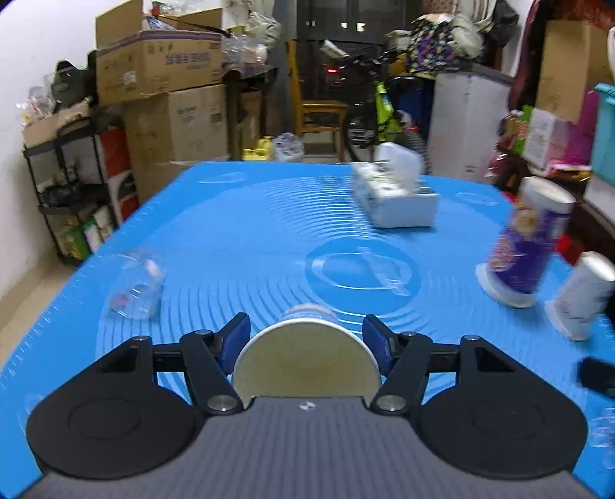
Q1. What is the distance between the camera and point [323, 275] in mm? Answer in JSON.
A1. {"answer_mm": 294}

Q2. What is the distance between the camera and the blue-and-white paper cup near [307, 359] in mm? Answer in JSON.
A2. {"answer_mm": 107}

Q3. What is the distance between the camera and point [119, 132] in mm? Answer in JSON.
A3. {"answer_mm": 863}

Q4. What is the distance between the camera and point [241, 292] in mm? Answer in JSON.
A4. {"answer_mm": 269}

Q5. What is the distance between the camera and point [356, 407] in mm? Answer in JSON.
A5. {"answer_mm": 58}

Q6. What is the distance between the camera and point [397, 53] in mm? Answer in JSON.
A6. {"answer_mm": 1214}

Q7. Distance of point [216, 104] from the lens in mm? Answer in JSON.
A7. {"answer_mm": 1042}

